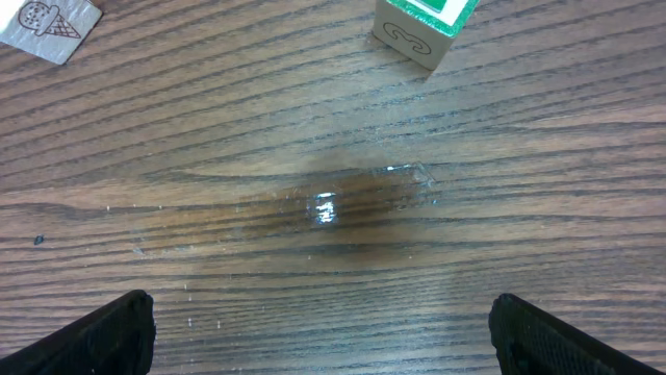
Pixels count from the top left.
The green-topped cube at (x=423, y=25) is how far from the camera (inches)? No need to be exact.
Close to 4 inches.

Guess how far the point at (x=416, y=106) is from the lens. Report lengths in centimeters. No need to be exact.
14 centimeters or so.

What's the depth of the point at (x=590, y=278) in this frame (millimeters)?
131 millimeters or so.

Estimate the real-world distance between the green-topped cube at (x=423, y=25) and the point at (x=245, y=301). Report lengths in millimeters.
Around 125 millimeters, point to point.

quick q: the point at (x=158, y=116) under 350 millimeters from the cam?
yes

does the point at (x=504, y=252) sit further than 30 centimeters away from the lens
no

